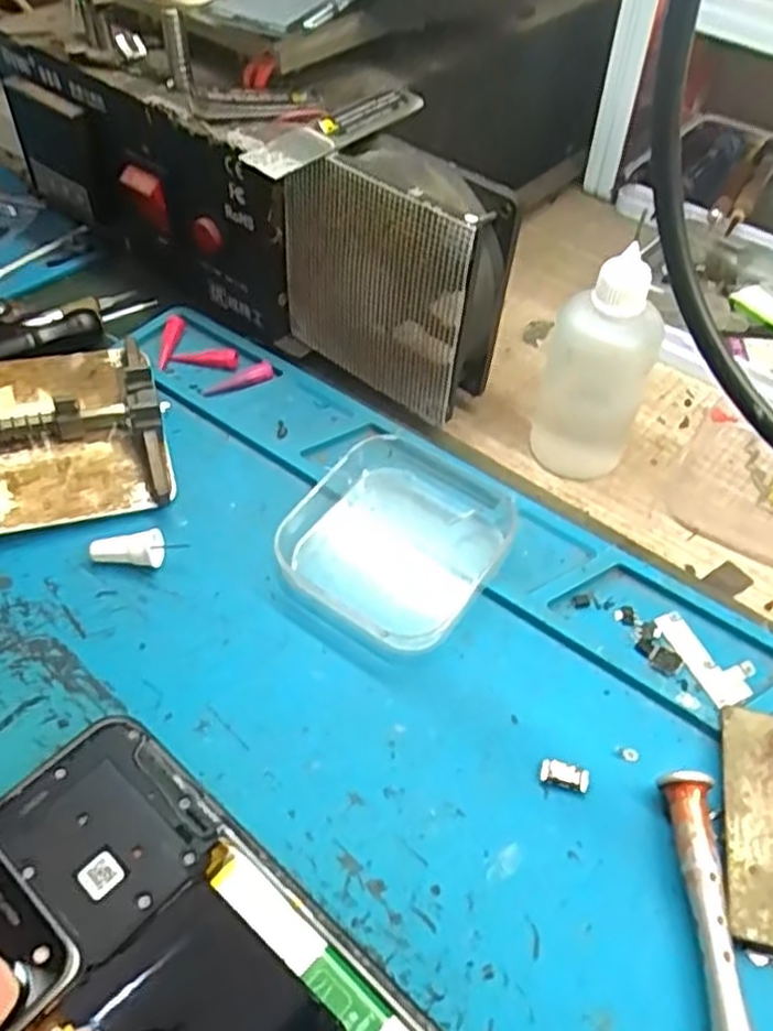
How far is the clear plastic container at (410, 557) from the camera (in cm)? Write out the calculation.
Endpoints: (450, 463), (333, 619)
Actual span: about 6.4 cm
Span in the image = sqrt((450 - 333)^2 + (619 - 463)^2) = 195 px
Focal length: about 790 px
Distance from the camera = focal length * actual span / span in the image = 790 * 6.4 / 195 = 25.9 cm
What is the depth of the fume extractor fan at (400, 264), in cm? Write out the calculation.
Endpoints: (407, 144), (409, 412)
Actual span: about 9.6 cm
Span in the image = sqrt((409 - 407)^2 + (412 - 144)^2) = 268 px
Distance from the camera = focal length * actual span / span in the image = 790 * 9.6 / 268 = 28.3 cm
